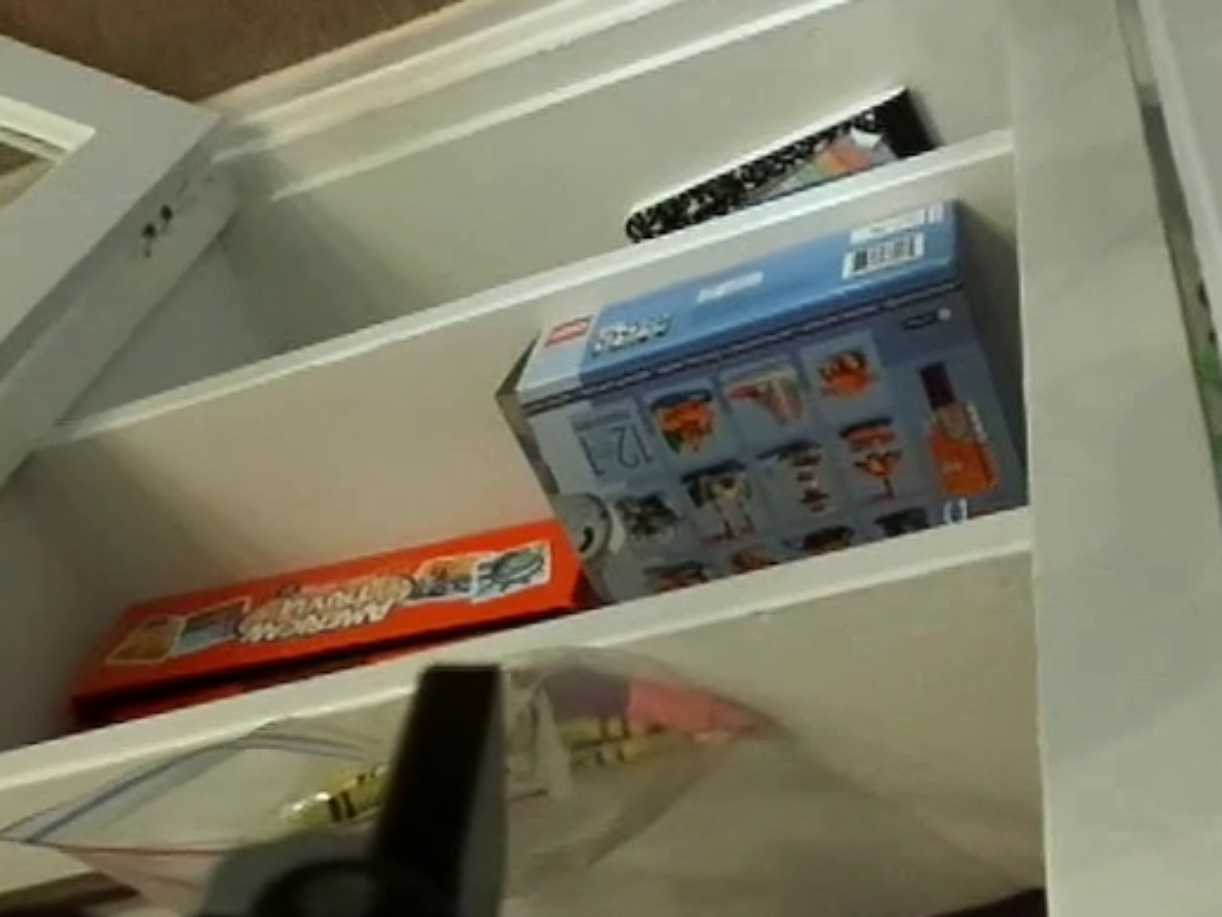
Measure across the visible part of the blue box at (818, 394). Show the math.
True size ≈ 19.4 cm
Edge pixels: (536, 465), (983, 354)
Size in pixels = √((983 - 536)² + (465 - 354)²) = 461 px
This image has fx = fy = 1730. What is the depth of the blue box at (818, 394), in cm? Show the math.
Depth = focal length · true size / size in pixels = 1730 · 19.4 / 461 = 72.8 cm
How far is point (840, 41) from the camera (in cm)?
99.4
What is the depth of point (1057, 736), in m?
0.358
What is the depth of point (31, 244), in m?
0.919
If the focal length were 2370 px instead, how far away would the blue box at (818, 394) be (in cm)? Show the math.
Depth = focal length · true size / size in pixels = 2370 · 19.4 / 461 = 99.7 cm
